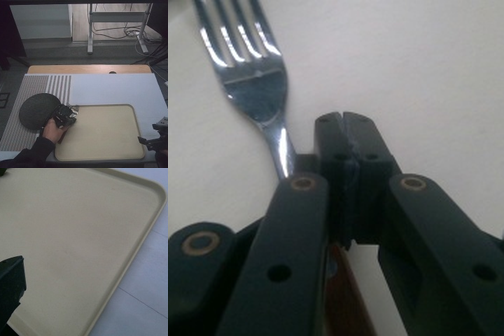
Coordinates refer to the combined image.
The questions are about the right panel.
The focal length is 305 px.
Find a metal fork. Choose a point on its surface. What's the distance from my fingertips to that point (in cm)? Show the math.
Where the fingertips would meet: at (334, 155), depth ≈ 10.8 cm
Metal fork: at (255, 84), depth ≈ 11.1 cm
Forward = object depth − fingertip depth = 11.1 − 10.8 = 0.3 cm
Right of the fingertips ≈ -2.9 cm
Down from the fingertips ≈ -2.6 cm
Total distance = √(forward² + right² + down²) = √(0.3² + (-2.9)² + (-2.6)²) = 3.9 cm
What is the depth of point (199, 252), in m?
0.061
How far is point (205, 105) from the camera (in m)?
0.109
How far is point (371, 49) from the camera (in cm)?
11.9
